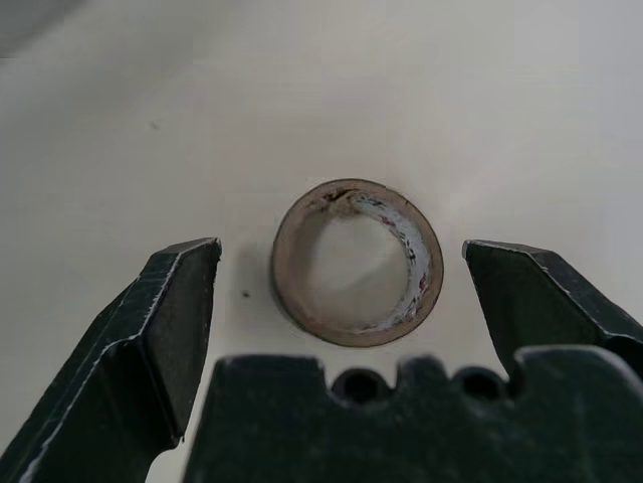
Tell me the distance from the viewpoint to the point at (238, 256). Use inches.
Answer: 4.4 inches
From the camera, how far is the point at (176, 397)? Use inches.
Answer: 2.7 inches
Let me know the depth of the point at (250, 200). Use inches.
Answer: 4.6 inches
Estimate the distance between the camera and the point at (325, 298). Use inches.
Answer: 4.6 inches
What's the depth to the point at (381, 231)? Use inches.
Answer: 4.9 inches
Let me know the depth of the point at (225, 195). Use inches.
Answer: 4.6 inches
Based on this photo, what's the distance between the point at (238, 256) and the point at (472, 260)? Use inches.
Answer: 2.6 inches
